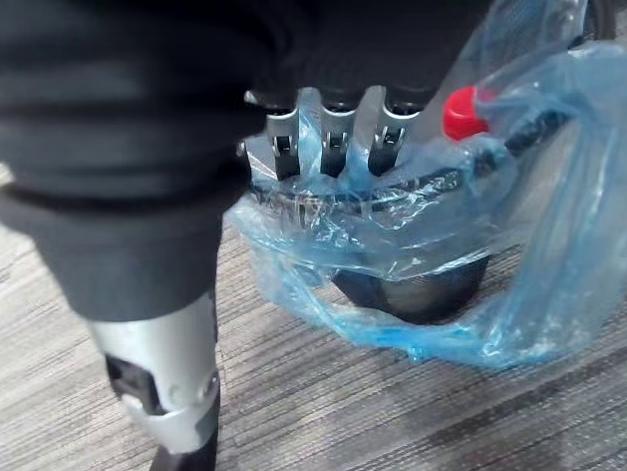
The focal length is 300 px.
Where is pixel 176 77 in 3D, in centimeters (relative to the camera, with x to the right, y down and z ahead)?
(-2.0, -2.3, 4.5)

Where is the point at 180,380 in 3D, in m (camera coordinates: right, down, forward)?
(-0.037, 0.040, 0.080)

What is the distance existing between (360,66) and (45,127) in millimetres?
66

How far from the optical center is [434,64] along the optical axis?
0.081 m

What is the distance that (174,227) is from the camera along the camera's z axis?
0.182 feet

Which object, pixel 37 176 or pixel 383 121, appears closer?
pixel 37 176

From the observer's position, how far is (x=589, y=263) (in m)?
0.141

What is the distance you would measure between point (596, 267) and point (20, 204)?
0.687 ft

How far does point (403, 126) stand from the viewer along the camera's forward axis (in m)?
0.143

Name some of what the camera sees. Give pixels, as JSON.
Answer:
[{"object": "small bin", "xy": [413, 293]}]

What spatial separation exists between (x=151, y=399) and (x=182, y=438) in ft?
0.096

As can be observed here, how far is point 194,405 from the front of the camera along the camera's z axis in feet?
0.315

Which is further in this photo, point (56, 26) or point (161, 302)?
point (161, 302)

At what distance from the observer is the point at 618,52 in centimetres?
7.9

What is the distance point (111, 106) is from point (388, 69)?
0.064 metres

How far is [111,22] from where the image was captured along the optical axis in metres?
0.044

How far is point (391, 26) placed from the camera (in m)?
0.068

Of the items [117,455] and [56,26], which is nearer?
[56,26]
